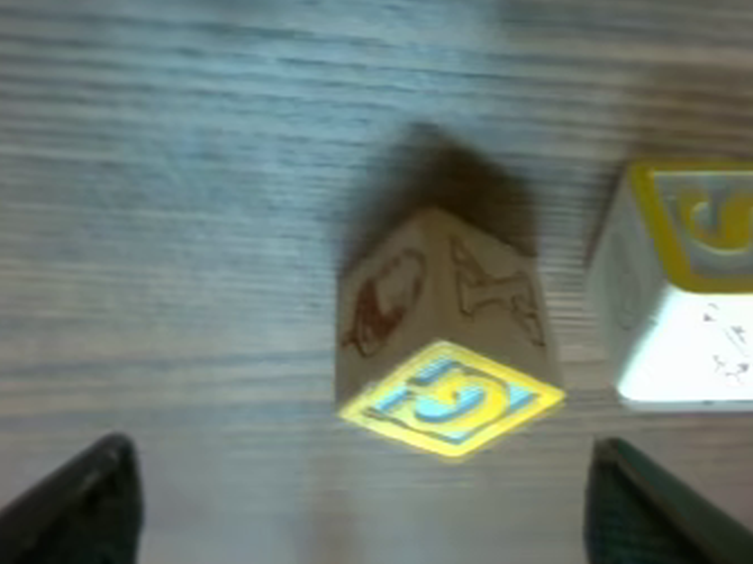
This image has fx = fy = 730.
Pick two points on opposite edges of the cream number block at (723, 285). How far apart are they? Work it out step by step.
True span ~ 4.3 cm
Endpoints: (723, 162), (723, 407)
Span in pixels = 407 - 162 = 245 px
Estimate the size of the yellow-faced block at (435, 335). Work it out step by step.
True span ~ 4.4 cm
Endpoints: (406, 222), (467, 453)
Span in pixels = sqrt((467 - 406)**2 + (453 - 222)**2) = 239 px
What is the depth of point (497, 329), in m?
0.122
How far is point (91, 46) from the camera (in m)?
0.110
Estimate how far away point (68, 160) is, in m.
0.126
